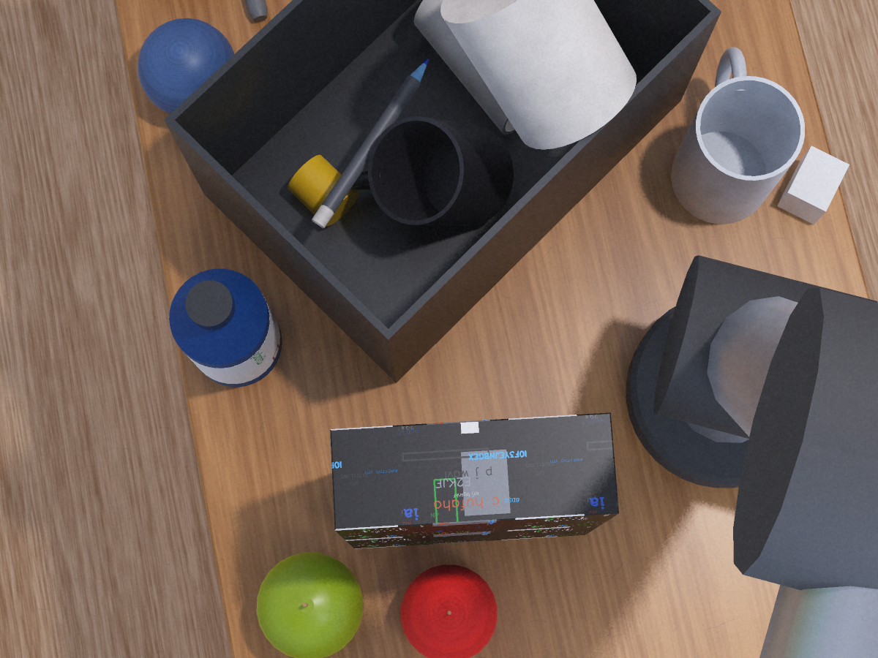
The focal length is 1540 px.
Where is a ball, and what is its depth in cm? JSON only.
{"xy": [180, 60], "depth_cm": 108.3}
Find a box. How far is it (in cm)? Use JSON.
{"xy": [473, 480], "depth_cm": 88.7}
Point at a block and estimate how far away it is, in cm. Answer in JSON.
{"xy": [813, 185], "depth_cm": 110.1}
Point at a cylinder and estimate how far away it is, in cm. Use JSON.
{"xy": [319, 186], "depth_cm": 110.0}
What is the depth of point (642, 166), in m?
1.142
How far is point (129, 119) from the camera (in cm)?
179.9
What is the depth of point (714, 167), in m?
1.027
